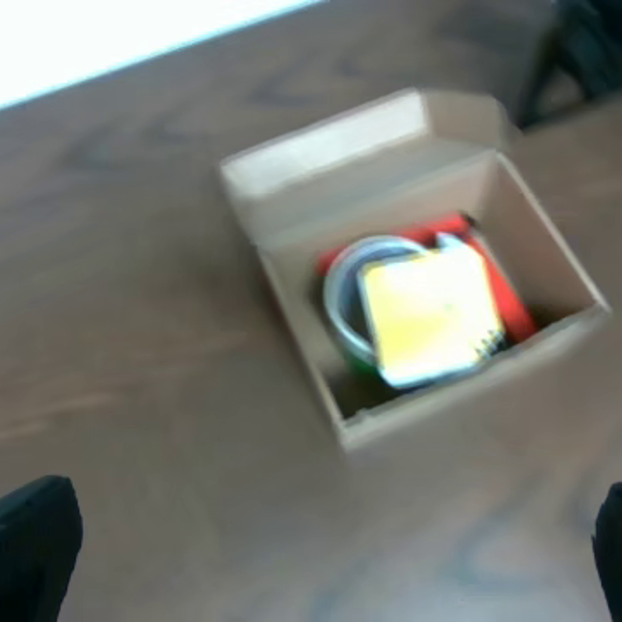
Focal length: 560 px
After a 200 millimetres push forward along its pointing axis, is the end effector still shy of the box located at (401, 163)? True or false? True
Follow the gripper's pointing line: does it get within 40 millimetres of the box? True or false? False
